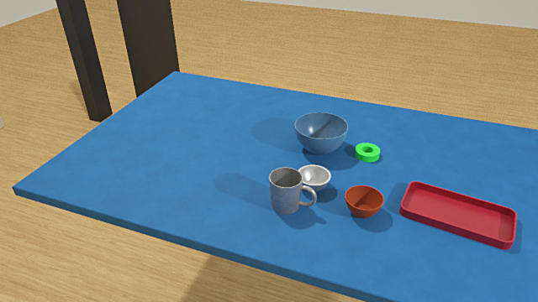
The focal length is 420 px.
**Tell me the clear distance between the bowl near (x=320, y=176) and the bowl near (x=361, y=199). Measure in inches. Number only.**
2

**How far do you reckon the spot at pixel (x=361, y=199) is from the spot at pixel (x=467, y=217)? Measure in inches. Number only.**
9

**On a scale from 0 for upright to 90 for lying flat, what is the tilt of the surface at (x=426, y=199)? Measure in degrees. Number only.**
90

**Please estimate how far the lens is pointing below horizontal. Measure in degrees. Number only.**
34

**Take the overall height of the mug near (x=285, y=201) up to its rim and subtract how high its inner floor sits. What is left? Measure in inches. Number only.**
3

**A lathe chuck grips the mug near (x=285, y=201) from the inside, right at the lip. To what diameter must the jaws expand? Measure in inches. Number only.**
3

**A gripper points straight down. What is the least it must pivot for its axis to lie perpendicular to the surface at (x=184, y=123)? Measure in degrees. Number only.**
0

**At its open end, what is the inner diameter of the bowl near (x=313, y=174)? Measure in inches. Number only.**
3

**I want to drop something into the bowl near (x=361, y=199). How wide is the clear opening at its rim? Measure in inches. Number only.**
3

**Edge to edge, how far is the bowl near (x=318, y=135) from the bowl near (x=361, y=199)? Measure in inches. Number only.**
6

